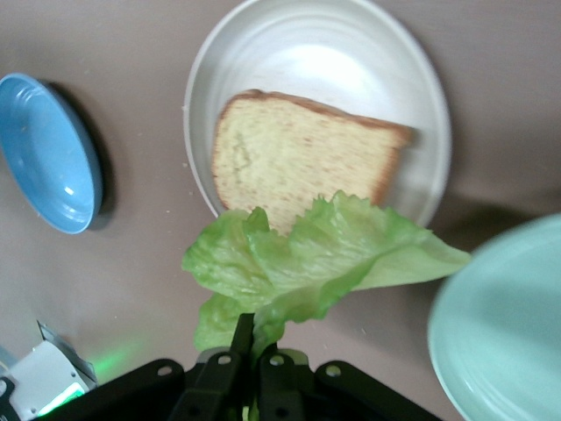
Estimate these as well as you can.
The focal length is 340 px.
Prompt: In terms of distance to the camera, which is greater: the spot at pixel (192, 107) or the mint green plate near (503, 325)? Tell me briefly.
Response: The spot at pixel (192, 107).

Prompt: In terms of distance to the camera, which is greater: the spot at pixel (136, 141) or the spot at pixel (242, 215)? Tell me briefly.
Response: The spot at pixel (136, 141).

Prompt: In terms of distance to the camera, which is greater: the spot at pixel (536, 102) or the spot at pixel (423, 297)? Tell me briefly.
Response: The spot at pixel (423, 297).

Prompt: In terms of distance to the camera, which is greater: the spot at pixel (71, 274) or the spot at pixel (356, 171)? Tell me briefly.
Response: The spot at pixel (71, 274).

